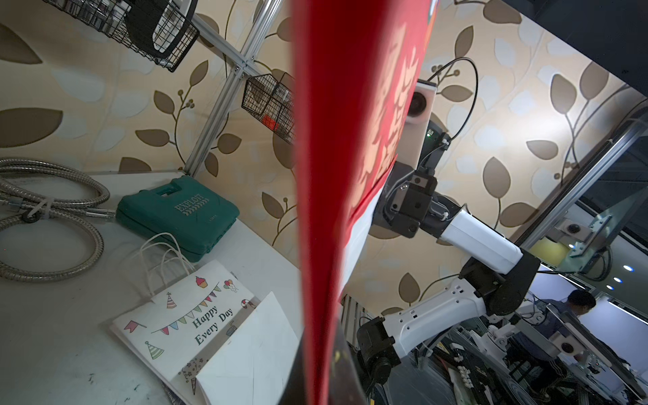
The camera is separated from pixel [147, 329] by 33.2 cm.
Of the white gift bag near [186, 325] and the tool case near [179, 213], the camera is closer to the white gift bag.
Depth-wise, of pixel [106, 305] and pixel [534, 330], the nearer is pixel [106, 305].
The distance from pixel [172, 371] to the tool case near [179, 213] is 30.9 cm.
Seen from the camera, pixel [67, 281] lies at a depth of 33.6 cm.
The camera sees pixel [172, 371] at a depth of 31.0 cm.
